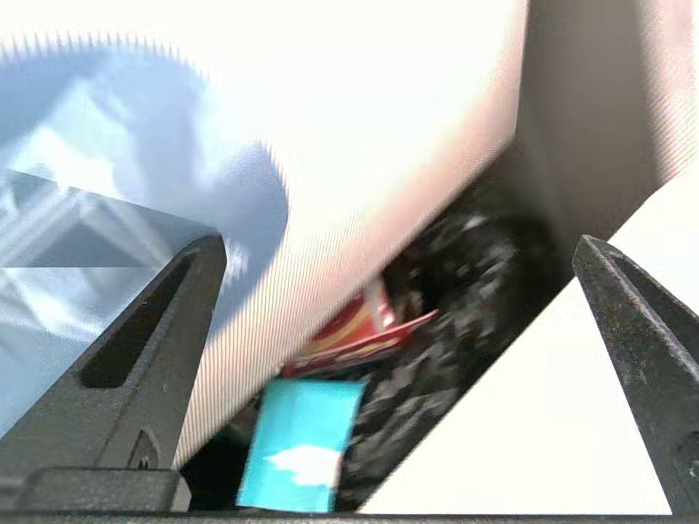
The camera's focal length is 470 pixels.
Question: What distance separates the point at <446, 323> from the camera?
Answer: 26.0 centimetres

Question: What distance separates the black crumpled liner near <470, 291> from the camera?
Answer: 26.1 centimetres

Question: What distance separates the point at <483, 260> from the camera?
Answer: 26.7 centimetres

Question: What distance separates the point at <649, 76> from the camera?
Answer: 19.2 centimetres

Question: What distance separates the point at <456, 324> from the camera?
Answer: 25.8 centimetres

